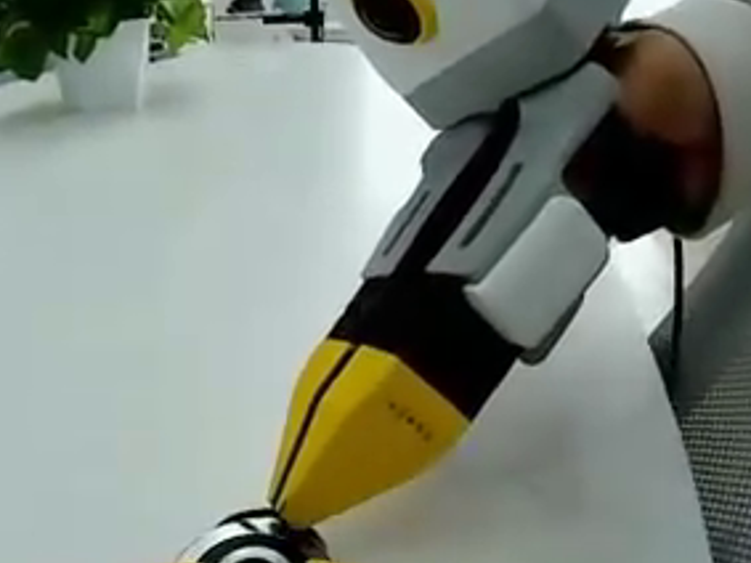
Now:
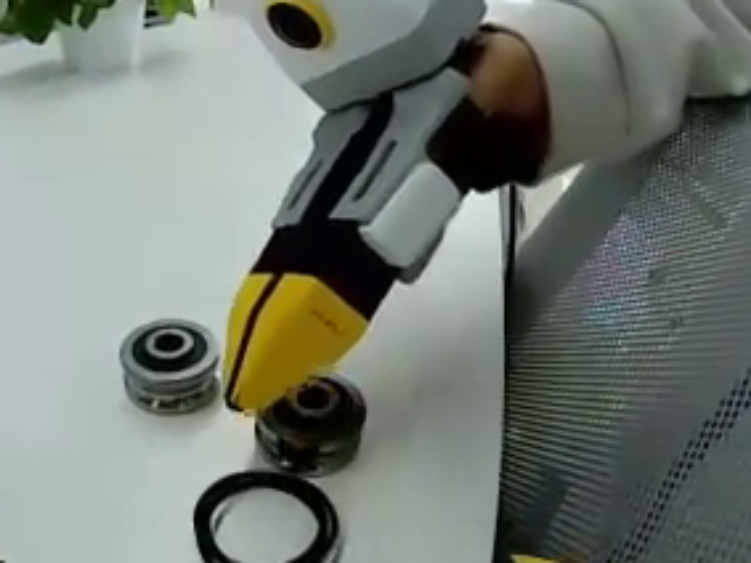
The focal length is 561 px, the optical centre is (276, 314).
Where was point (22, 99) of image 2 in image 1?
[17, 144]
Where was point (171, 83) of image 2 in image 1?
[181, 122]
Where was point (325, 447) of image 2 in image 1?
out of view
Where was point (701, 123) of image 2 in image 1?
out of view
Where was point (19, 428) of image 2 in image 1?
out of view
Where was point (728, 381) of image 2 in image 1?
out of view
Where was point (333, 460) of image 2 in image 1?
out of view
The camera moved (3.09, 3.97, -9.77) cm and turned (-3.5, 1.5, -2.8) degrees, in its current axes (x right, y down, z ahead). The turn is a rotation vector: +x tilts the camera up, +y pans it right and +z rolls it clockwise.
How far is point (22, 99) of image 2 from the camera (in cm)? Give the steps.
In image 1: (17, 144)
Lens distortion: too large to triangulate
Depth ≈ 68.3 cm
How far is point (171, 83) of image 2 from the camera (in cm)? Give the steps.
In image 1: (181, 122)
Lens distortion: too large to triangulate
Depth ≈ 73.6 cm
